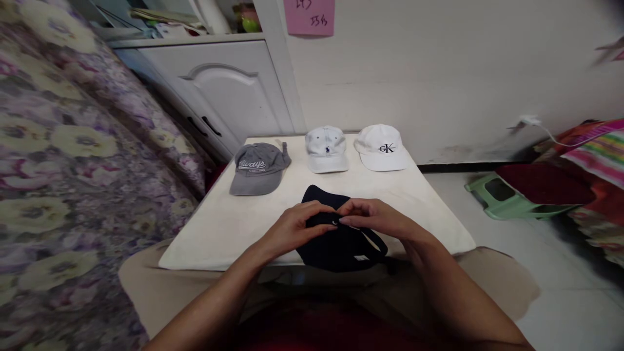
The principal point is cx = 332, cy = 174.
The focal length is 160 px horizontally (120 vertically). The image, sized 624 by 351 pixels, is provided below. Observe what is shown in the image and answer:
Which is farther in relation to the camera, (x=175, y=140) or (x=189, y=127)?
(x=189, y=127)

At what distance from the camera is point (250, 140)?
2.340 feet

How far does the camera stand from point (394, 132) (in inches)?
21.63

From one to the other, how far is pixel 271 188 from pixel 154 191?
408mm

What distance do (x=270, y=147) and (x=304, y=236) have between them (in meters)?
0.412

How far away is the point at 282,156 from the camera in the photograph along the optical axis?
54.3 cm

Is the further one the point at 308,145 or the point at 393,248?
the point at 308,145

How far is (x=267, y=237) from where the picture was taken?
23.9cm

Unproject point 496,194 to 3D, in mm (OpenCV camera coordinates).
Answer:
(1168, 190, 1128)

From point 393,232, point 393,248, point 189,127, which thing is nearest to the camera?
point 393,232

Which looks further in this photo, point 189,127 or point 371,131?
point 189,127

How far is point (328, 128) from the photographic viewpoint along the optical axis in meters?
0.563

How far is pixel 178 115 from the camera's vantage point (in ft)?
2.353

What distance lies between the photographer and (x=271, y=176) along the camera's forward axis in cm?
50.7

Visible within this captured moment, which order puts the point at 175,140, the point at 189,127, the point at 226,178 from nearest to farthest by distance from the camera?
the point at 226,178 → the point at 175,140 → the point at 189,127

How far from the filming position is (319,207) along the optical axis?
0.847 ft

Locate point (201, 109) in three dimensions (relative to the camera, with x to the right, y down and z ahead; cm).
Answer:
(-57.6, -37.4, 69.8)

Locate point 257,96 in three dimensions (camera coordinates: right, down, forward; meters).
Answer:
(-0.307, -0.419, 0.649)

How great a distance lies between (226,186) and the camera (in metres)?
0.510

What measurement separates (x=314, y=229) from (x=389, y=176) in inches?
14.27

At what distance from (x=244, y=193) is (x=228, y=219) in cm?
9.6

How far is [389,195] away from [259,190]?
0.385 m

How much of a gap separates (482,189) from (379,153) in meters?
0.860
